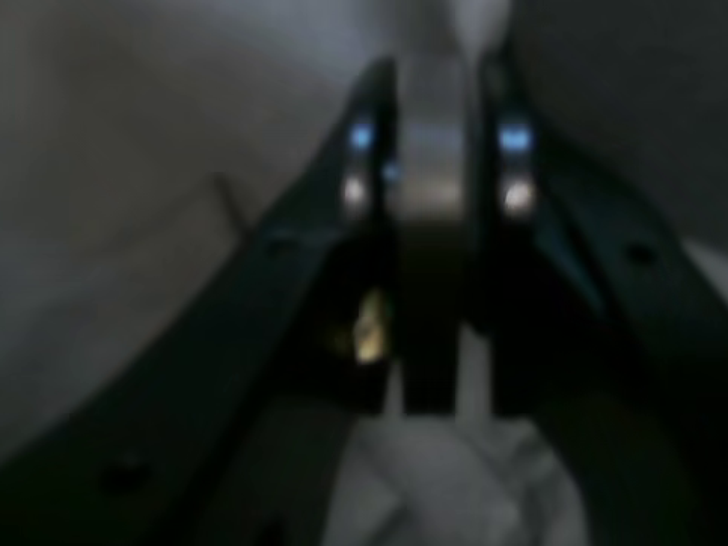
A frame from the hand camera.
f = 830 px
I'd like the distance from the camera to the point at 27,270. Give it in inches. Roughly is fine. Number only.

6

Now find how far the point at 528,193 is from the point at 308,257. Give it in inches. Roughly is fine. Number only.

1

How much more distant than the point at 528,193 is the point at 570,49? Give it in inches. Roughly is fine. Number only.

3

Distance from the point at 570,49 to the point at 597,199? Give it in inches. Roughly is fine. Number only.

4

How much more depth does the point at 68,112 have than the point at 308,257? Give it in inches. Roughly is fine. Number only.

3

